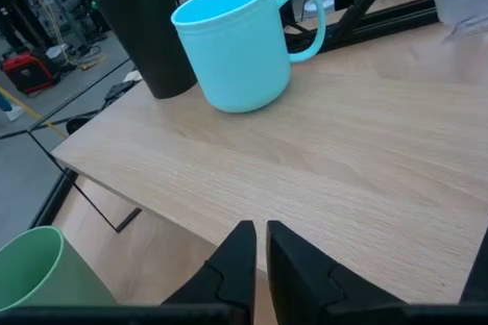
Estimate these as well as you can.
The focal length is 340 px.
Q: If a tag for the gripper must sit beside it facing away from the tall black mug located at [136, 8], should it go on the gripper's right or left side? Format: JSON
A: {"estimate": "right"}
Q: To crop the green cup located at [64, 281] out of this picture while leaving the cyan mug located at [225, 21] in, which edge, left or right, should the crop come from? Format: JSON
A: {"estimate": "left"}
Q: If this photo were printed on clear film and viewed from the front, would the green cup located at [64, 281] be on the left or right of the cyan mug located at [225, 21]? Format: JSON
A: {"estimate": "left"}
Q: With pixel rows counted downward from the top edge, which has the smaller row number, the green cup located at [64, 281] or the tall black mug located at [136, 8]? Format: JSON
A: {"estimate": "the tall black mug"}
